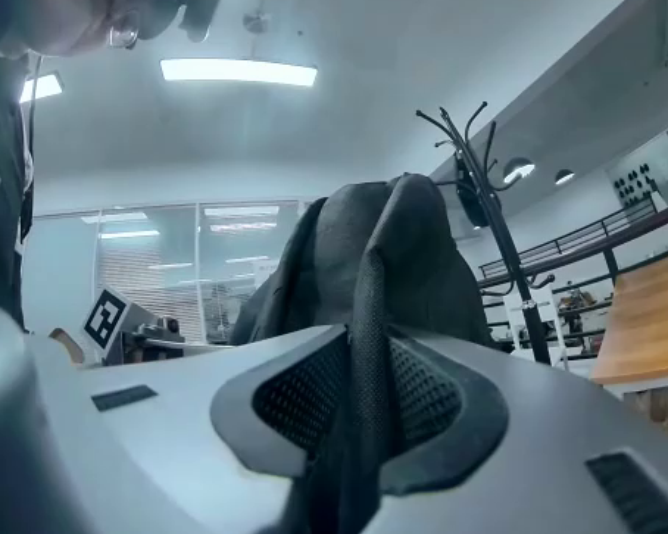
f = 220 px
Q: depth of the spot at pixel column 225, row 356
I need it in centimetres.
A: 8.0 centimetres
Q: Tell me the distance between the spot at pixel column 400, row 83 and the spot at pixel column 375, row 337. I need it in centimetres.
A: 303.8 centimetres
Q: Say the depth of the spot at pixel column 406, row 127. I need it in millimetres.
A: 2174 millimetres
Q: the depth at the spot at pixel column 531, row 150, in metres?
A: 3.058 metres
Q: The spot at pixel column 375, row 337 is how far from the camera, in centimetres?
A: 10.4 centimetres
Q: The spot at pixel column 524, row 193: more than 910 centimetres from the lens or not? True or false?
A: false
